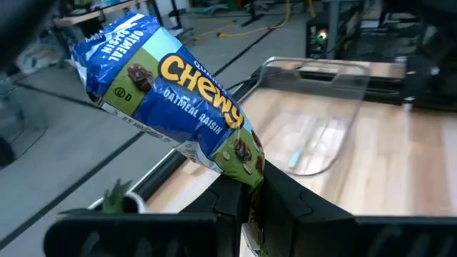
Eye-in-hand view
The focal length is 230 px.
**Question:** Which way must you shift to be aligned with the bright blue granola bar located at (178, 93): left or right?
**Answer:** left

